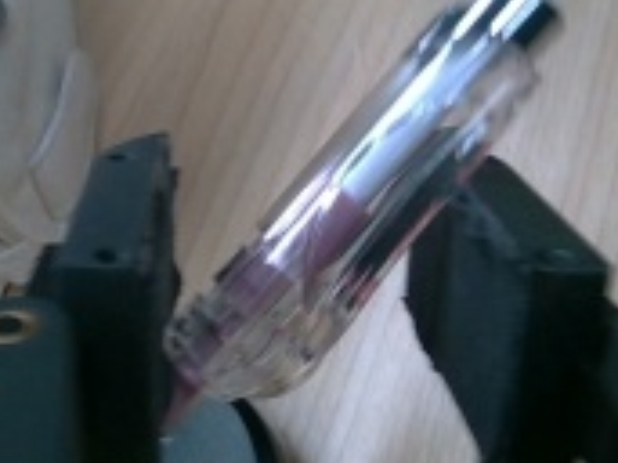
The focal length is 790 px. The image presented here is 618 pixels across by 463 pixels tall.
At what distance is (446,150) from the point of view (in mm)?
77

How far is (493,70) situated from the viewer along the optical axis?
75 mm

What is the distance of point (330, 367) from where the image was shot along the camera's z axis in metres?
0.157

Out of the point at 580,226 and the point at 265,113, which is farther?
the point at 265,113

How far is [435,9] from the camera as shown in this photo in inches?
7.54

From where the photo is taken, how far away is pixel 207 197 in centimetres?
18.7

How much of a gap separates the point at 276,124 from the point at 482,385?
4.59 inches

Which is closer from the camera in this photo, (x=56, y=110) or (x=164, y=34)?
(x=56, y=110)

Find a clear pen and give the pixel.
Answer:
[388, 182]

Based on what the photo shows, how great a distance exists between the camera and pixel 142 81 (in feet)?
0.703

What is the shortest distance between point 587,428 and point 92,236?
0.169 feet

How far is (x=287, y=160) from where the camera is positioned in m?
0.185

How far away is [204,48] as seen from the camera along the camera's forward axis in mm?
212

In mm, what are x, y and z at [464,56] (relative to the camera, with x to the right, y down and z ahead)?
(14, -17, 75)

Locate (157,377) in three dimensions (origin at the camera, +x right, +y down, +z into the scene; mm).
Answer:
(-16, 15, 80)

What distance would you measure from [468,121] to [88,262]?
39 mm

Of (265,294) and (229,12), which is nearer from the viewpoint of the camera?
(265,294)
